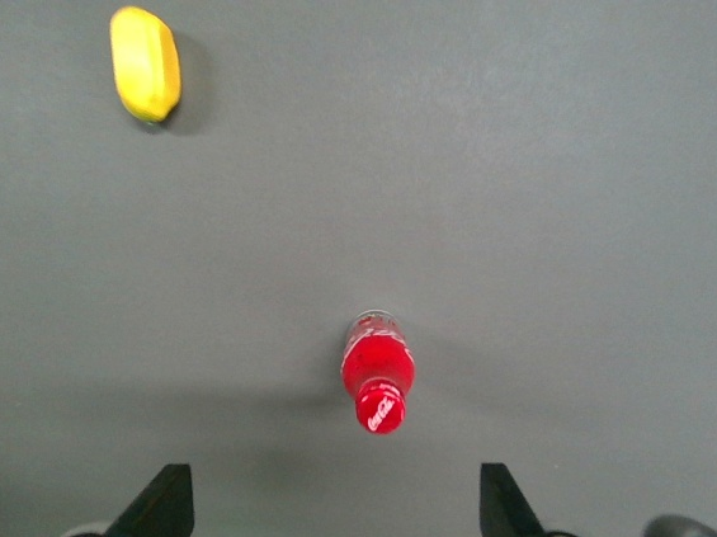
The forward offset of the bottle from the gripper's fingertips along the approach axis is 14.6 cm.
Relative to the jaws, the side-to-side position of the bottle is 1.8 cm right.
